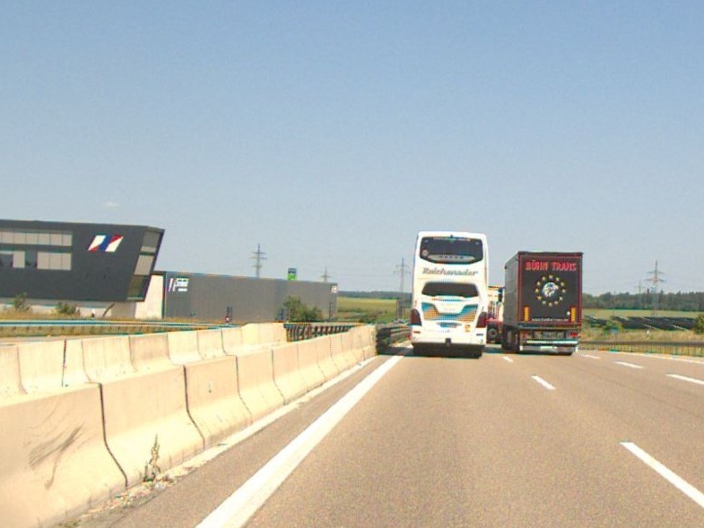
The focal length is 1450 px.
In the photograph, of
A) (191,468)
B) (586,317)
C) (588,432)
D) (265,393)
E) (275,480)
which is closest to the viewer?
(275,480)

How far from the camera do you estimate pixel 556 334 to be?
2218 inches

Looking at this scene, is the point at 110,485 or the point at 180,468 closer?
the point at 110,485

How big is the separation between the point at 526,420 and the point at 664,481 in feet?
23.3

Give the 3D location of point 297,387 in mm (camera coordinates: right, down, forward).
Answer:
(-905, 1963, 24281)

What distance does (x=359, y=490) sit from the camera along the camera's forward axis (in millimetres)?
12035

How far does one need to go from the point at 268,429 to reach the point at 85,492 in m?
7.39

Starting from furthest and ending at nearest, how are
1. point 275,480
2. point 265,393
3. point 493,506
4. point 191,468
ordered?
point 265,393 → point 191,468 → point 275,480 → point 493,506

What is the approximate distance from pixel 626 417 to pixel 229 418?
6.32m

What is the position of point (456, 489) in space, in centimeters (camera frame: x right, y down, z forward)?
(87, 180, 1208)

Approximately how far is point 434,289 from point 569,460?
32.1 metres

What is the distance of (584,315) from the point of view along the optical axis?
55942 mm

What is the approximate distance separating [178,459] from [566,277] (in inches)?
1715

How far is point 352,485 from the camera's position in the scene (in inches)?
497

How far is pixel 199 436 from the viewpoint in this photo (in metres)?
15.3

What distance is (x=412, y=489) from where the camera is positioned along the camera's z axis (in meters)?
12.1

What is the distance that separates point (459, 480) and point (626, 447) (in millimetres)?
3747

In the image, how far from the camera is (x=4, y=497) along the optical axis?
30.4ft

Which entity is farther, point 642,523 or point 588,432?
point 588,432

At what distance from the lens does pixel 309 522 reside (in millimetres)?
10196

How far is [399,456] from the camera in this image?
1476 cm

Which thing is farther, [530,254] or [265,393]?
[530,254]

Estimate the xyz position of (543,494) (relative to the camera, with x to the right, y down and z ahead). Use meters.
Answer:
(1.59, 1.83, 11.91)
